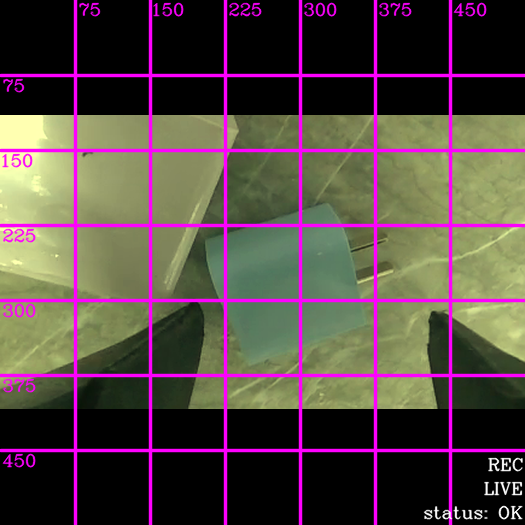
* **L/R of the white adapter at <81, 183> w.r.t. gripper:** left
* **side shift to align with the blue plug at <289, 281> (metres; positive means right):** -0.008
